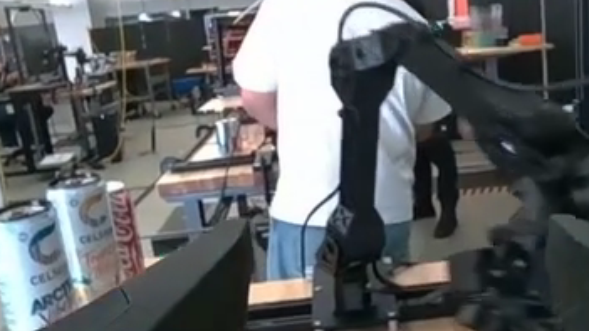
The fingertips would come level with the slim can seen at <20, 232> after a forward move of 29.8 cm.
The side-to-side move that centers the gripper on the slim can seen at <20, 232> is 28.4 cm left.
